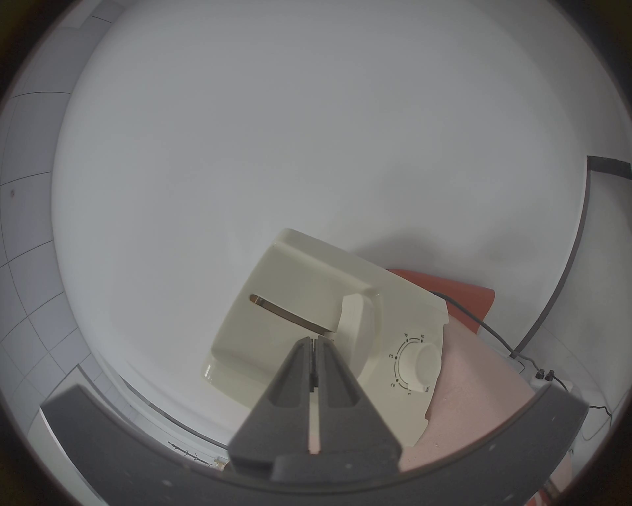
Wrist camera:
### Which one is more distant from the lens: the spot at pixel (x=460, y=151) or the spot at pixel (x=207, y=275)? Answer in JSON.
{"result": "spot at pixel (x=207, y=275)"}

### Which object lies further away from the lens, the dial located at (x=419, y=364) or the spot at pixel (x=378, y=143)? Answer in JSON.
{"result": "spot at pixel (x=378, y=143)"}

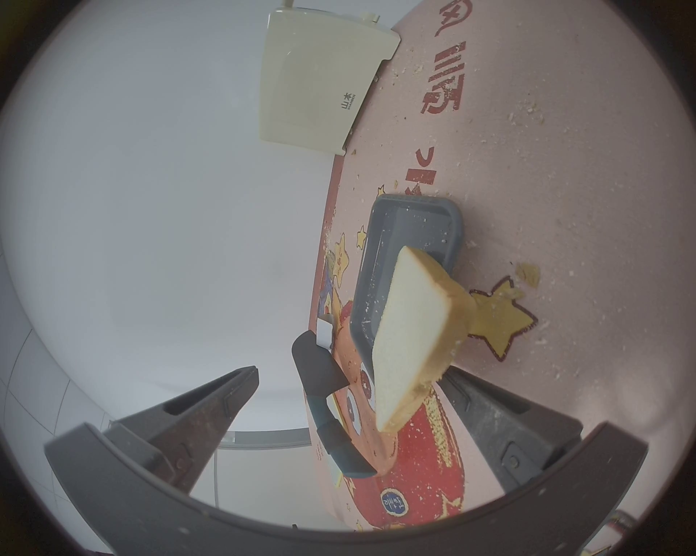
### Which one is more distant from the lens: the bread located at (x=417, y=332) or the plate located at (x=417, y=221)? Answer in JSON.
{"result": "plate"}

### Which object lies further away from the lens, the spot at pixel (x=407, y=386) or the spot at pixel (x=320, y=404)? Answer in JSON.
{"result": "spot at pixel (x=320, y=404)"}

